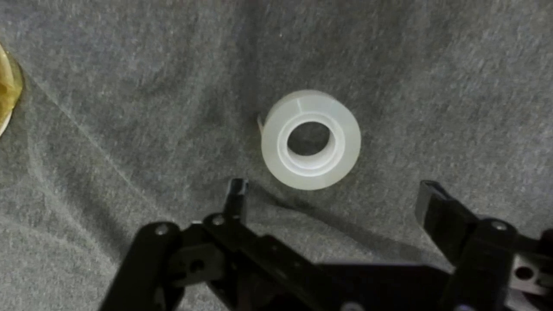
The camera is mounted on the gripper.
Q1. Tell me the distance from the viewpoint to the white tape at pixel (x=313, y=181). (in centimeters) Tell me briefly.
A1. Approximately 18.5 cm.

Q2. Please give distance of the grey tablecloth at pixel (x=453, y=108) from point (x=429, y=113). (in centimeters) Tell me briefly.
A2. approx 1.4 cm

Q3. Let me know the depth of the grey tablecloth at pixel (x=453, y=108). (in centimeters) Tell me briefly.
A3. Close to 18.2 cm.

